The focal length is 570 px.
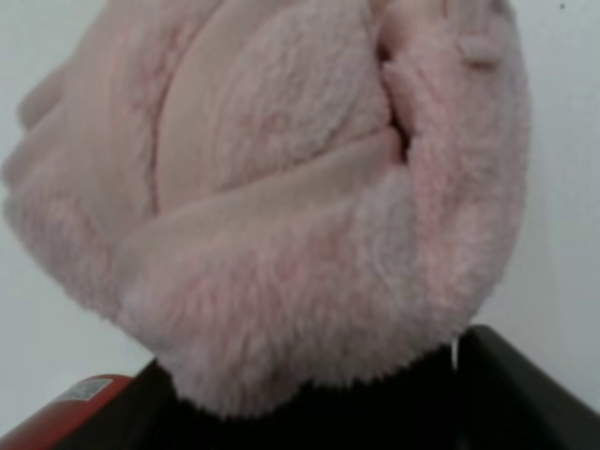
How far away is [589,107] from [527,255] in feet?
0.14

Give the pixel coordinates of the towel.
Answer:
(281, 187)

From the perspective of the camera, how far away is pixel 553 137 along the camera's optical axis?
0.511ft

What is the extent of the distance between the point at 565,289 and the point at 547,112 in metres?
0.05

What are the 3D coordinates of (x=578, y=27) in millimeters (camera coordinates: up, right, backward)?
(50, 73, -150)

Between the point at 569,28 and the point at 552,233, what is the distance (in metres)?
0.06

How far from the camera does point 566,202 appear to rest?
157 millimetres

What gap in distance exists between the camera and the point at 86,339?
205mm

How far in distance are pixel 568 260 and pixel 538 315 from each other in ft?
0.06

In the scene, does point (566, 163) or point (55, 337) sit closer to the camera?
point (566, 163)

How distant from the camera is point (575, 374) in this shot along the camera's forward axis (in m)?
0.16

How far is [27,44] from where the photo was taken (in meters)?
0.20

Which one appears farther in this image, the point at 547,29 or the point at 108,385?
the point at 108,385

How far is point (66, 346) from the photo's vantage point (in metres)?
0.21

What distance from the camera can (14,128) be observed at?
0.20 metres

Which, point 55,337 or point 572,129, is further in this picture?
point 55,337

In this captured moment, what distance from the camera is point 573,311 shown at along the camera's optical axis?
0.16 m

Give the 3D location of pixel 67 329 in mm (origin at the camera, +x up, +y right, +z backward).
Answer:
(-39, -83, -206)
